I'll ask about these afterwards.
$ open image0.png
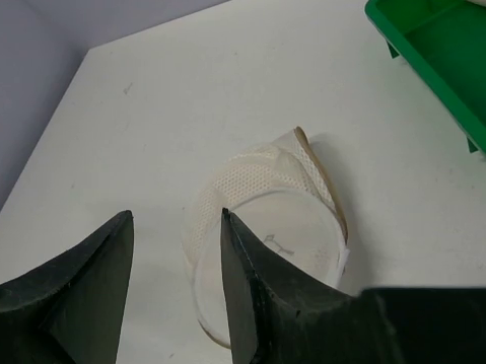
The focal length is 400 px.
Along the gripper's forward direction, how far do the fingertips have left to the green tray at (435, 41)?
11.7 inches
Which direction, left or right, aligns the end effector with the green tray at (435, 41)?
right
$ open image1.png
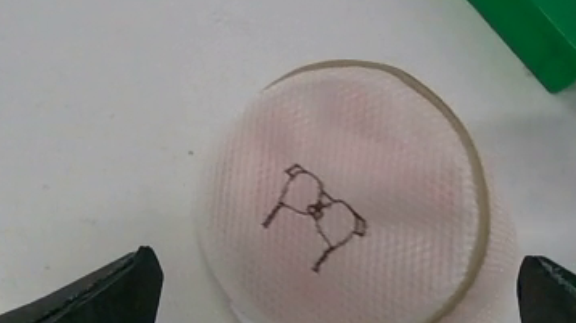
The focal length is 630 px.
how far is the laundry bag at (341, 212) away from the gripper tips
6.6 inches
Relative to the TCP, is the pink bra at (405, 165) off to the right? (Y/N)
Y
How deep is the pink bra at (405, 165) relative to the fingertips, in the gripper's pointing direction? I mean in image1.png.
5.0 inches
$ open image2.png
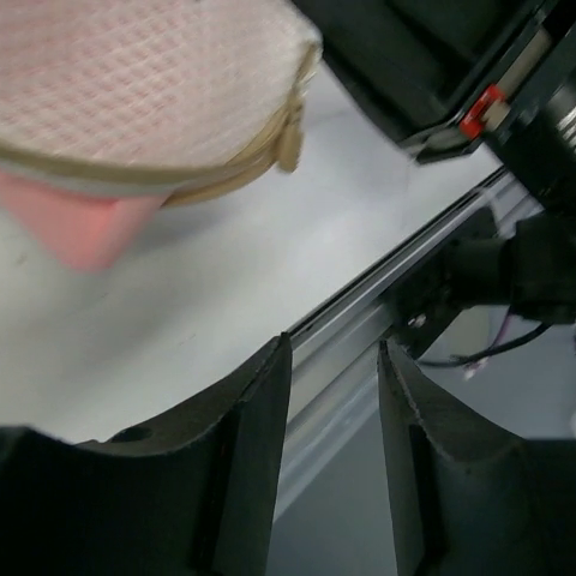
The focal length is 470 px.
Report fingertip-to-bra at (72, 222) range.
3.4 inches
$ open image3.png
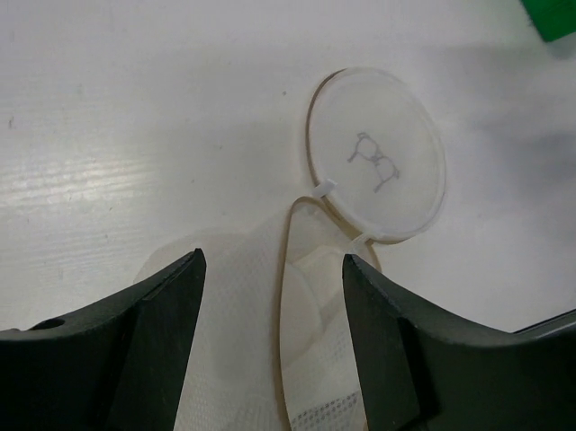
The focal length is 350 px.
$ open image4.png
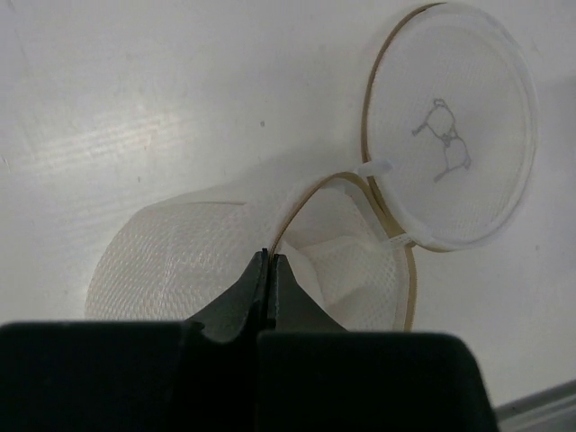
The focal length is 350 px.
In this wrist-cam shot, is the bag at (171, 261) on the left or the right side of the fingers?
left
